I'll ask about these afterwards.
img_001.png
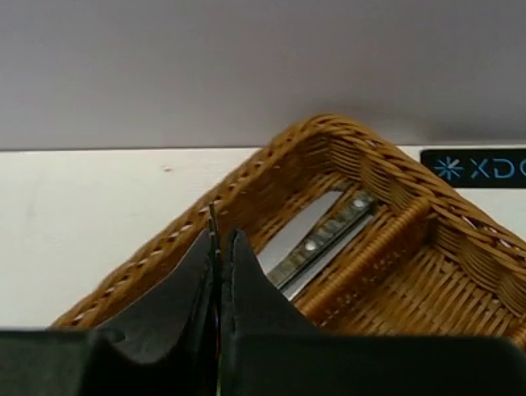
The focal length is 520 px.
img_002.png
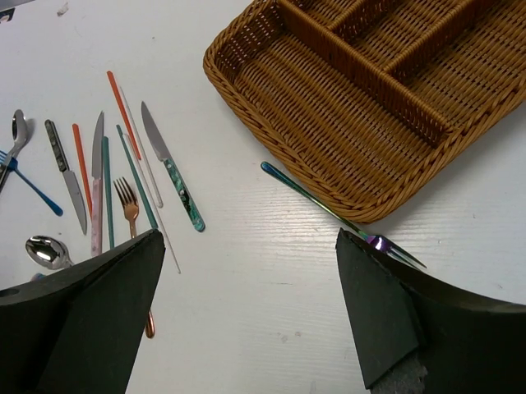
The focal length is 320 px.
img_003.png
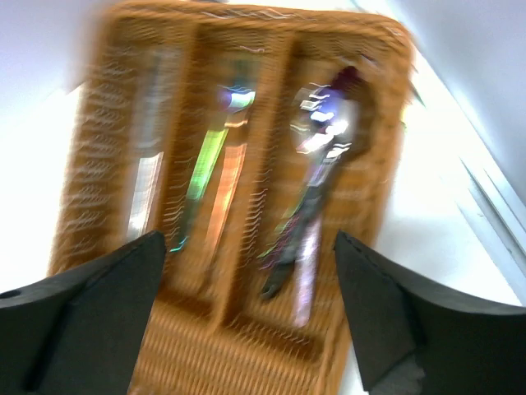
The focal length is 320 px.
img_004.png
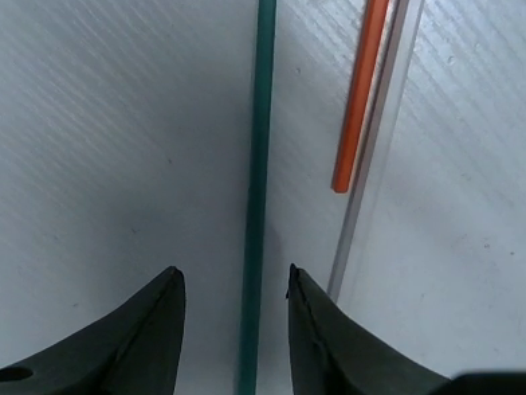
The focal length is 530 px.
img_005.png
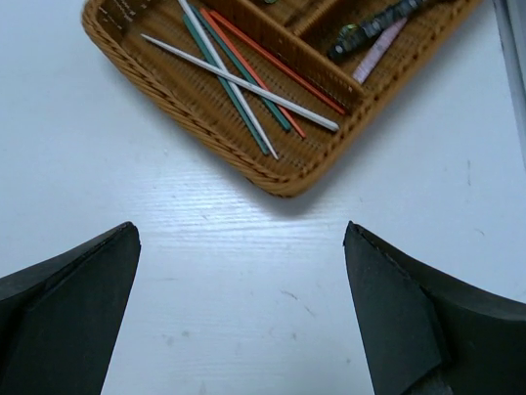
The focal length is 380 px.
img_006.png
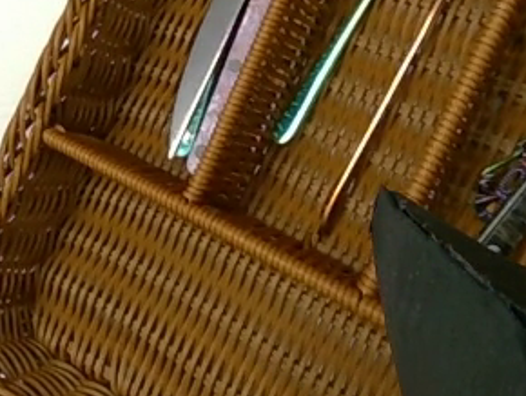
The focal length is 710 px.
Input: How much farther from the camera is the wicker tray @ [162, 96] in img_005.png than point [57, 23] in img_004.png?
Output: 210mm
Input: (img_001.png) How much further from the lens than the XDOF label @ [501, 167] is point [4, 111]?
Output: 61mm
